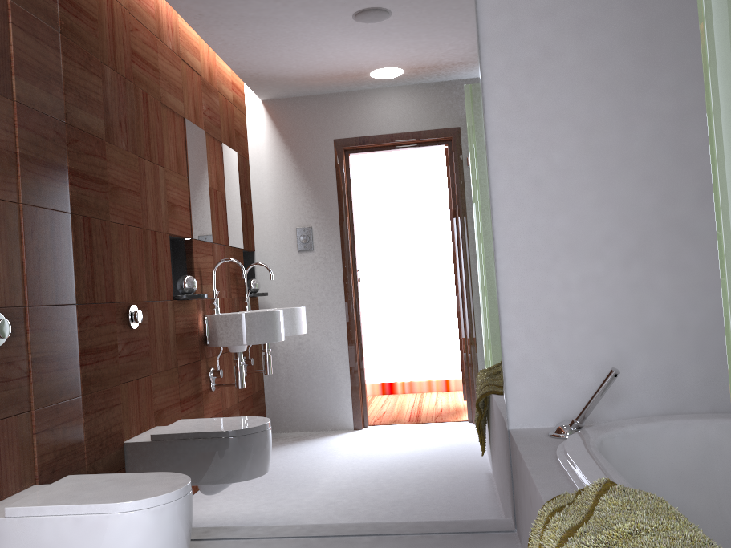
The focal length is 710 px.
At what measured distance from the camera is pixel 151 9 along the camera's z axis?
244 centimetres

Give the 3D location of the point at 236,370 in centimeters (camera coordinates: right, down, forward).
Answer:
(-44, 32, 238)

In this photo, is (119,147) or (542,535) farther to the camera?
(119,147)

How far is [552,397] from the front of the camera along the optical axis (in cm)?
229

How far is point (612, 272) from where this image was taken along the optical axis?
228 cm

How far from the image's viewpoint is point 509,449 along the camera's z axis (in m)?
2.30

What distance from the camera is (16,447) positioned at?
81.0 inches

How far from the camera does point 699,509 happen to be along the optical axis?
2.04 metres

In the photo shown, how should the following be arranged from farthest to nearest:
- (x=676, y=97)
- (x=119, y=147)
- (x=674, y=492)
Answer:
(x=119, y=147) > (x=676, y=97) > (x=674, y=492)

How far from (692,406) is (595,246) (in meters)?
0.58

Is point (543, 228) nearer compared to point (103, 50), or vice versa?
point (543, 228)

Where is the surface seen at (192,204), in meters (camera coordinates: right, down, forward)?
(-0.59, -0.23, 2.41)

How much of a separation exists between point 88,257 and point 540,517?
1.75m

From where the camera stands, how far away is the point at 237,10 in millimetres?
2409

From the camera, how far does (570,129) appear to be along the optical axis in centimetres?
230

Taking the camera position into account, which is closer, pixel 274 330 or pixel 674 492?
pixel 674 492

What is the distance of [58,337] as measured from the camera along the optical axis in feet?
7.59

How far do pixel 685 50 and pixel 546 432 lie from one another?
1281mm

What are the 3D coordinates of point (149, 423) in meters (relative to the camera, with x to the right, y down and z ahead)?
(-0.74, 0.51, 2.41)

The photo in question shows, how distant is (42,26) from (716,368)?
96.6 inches

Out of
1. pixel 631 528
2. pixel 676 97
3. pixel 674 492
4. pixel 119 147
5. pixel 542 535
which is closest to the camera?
pixel 631 528

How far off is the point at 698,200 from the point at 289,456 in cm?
155

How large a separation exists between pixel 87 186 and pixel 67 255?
0.25 metres
